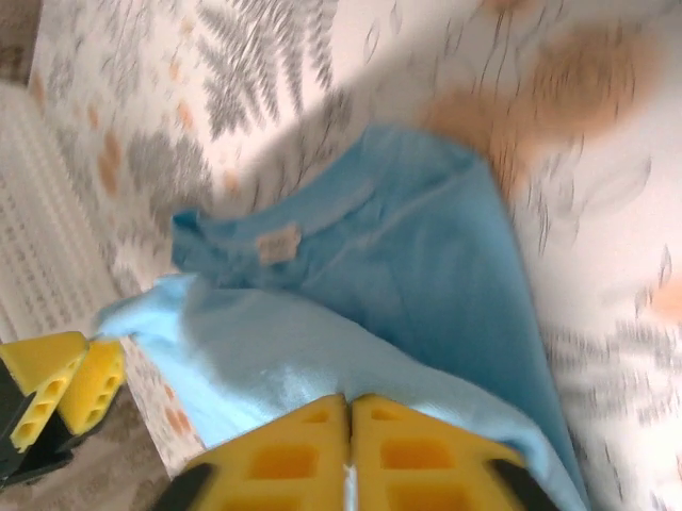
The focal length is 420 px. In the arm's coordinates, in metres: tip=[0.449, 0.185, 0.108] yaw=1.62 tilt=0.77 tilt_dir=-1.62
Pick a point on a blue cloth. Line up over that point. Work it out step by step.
Blue cloth: at (408, 252)
Where the gripper would land: (504, 293)
Gap right in the image ≈ -0.040 m
Gap up in the image ≈ 0.006 m
Image right, in the arm's axes = (cos(yaw), sin(yaw)) = (cos(1.62), sin(1.62)) = (-0.049, 0.999)
Image up, in the arm's axes = (-sin(yaw), cos(yaw)) = (-0.999, -0.049)
Move = gap right · image right + gap up · image up = -0.040 · (-0.049, 0.999) + 0.006 · (-0.999, -0.049) = (-0.004, -0.040) m
New position = tip + move = (0.449, 0.185) + (-0.004, -0.040) = (0.445, 0.145) m
Distance to move = √((-0.004)² + (-0.040)²) = 0.040 m
Lined up before the move (within 0.02 m)? 0.040 ≥ 0.02, so no
